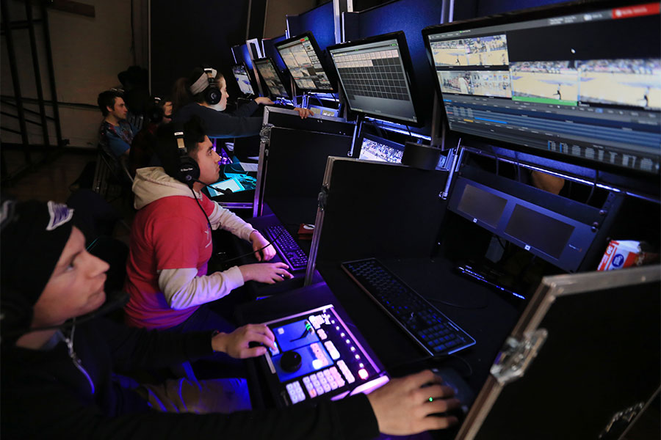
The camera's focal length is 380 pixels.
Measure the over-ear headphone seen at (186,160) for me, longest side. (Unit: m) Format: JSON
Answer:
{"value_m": 0.22}
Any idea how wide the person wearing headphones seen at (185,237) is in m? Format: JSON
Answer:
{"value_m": 0.47}
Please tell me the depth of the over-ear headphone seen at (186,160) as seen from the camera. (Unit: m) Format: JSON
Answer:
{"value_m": 1.27}
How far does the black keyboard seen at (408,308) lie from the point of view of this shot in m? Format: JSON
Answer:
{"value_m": 0.99}
